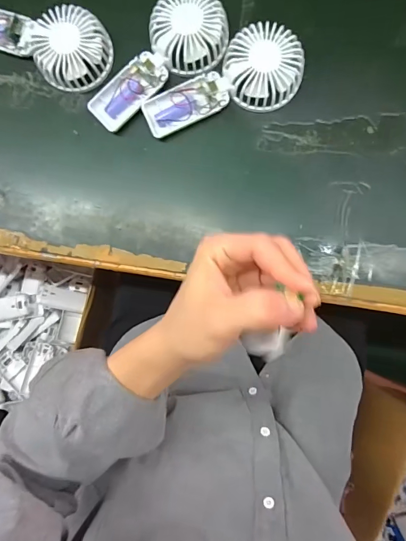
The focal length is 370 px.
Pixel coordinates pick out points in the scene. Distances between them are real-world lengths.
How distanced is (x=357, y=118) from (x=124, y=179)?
27.4cm

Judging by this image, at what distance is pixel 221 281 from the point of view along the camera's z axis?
23.7 cm

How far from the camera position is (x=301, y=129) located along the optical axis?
418mm

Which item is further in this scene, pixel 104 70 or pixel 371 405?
pixel 371 405

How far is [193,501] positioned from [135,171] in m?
0.360

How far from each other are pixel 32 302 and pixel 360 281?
58.2cm

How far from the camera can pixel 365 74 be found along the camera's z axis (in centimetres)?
41.2

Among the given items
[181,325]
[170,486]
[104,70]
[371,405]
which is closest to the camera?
[181,325]

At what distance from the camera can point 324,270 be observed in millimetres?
412

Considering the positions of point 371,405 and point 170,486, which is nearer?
point 170,486

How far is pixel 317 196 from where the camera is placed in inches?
16.37

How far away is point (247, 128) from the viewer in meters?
0.420

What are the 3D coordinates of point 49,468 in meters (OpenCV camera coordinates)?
(-0.126, 0.163, 0.301)

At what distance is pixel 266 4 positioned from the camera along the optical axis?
420 mm

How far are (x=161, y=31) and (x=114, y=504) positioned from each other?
1.568 feet

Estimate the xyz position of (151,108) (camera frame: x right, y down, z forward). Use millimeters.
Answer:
(-59, -185, 416)

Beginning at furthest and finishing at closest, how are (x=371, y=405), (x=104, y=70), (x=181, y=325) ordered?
1. (x=371, y=405)
2. (x=104, y=70)
3. (x=181, y=325)

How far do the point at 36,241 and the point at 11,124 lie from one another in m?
0.145

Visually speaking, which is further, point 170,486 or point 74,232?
point 74,232

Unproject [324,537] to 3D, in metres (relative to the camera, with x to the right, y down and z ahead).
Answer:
(0.111, 0.244, 0.336)

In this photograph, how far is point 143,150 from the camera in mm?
422

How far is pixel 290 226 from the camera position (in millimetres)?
416

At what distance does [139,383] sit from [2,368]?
0.521 meters
